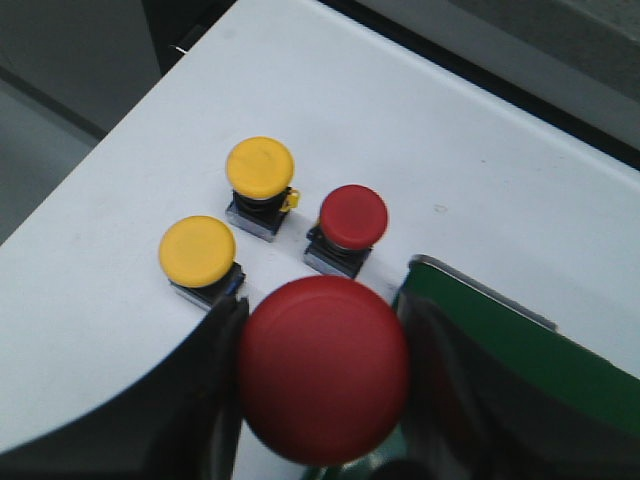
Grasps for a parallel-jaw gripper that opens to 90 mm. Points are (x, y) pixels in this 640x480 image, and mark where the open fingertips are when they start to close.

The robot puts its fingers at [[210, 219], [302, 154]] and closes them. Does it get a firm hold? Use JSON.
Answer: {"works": true}

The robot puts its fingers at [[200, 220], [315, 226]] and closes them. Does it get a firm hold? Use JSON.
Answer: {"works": false, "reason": "slips"}

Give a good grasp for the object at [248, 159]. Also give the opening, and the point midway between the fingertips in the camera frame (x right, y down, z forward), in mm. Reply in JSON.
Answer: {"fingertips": [[210, 189], [310, 188]], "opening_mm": 61, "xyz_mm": [-37, -18, 299]}

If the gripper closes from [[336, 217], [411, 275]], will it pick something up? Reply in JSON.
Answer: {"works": false, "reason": "finger_hits_object"}

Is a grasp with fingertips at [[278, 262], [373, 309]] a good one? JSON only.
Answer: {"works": false, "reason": "slips"}

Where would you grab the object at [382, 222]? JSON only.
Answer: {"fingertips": [[300, 215], [393, 254]]}

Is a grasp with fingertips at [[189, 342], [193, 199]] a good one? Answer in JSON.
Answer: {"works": true}

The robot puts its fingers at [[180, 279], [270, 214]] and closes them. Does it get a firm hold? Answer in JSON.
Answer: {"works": false, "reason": "finger_hits_object"}

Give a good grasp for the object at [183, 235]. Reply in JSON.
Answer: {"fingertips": [[149, 286], [254, 246]]}

